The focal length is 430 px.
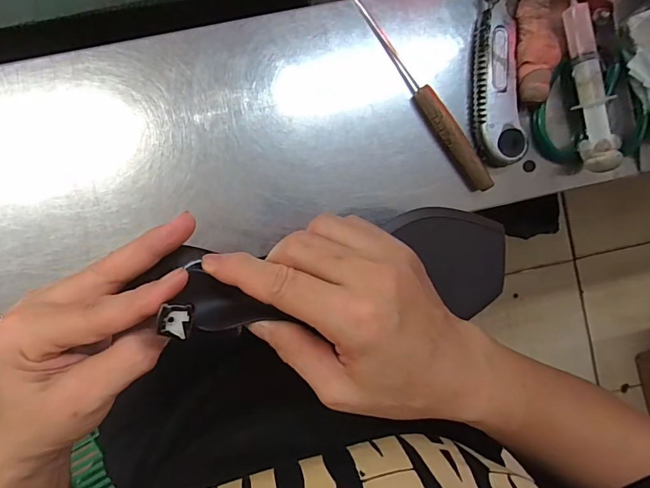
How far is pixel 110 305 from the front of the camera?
19.6cm

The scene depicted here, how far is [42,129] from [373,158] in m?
0.273

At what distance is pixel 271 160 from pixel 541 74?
233mm

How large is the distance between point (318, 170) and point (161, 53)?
16.2 cm

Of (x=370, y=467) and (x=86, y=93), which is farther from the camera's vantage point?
(x=86, y=93)

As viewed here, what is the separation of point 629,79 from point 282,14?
307 mm

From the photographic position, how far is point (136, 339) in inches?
8.20

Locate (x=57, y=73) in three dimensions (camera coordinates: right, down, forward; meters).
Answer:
(-0.217, -0.138, 0.332)

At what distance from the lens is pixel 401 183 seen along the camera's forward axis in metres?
0.368

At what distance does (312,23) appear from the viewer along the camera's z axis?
35.4 cm

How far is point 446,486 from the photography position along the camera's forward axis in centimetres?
21.1

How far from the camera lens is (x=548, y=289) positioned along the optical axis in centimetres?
132.3

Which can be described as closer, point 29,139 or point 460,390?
point 460,390

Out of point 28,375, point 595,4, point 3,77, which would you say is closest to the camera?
point 28,375

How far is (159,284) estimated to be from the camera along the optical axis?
196 millimetres

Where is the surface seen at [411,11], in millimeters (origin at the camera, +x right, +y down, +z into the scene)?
(73, -198, 363)

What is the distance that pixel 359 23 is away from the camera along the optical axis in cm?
35.9

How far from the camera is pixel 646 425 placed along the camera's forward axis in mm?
290

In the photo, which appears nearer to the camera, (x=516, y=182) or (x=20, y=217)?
(x=20, y=217)

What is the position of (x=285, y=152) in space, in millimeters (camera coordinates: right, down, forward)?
(-33, -77, 354)

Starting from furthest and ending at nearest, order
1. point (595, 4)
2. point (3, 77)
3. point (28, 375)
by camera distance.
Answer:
point (595, 4) → point (3, 77) → point (28, 375)

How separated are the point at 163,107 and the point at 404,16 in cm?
21.7

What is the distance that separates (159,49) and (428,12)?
23.0 cm
